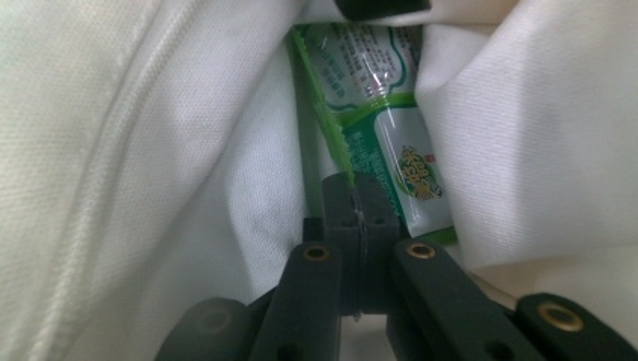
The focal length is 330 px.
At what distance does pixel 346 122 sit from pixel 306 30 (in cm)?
3.9

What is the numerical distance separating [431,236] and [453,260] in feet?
0.138

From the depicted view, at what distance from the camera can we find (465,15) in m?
0.120

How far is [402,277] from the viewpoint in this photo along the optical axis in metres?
0.066

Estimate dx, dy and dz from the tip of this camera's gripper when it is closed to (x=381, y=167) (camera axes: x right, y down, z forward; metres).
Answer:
(0.012, -0.011, -0.002)

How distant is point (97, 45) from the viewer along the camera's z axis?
0.212 ft

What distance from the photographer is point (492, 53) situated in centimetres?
8.4

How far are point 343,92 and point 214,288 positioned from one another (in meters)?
0.080

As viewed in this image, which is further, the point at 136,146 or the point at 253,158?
the point at 253,158

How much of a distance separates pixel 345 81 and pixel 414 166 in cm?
4.1

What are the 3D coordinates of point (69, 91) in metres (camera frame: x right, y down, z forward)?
(-0.047, -0.017, 0.061)

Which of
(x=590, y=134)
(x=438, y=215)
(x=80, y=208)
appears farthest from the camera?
(x=438, y=215)

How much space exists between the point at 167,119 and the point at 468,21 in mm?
111

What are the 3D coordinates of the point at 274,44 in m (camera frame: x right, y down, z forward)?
(-0.013, -0.039, 0.093)

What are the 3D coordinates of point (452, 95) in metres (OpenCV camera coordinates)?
(0.037, -0.023, 0.089)

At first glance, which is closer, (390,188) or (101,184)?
(101,184)

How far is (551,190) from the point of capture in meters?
0.084

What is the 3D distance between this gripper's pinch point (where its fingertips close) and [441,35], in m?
0.067

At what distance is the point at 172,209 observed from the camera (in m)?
0.077

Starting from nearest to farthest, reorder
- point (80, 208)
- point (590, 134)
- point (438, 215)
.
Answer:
point (80, 208), point (590, 134), point (438, 215)

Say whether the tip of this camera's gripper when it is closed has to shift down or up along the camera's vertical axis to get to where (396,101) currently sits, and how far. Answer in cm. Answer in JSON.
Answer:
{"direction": "up", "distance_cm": 3.4}

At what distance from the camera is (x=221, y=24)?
0.267 ft

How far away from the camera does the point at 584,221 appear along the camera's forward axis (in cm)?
8.3

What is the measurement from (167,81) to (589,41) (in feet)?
0.336

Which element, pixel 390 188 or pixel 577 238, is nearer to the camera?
pixel 577 238

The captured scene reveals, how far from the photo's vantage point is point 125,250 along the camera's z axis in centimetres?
6.9

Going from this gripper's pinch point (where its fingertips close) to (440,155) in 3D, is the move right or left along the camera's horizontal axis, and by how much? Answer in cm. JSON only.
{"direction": "right", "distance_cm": 2.6}
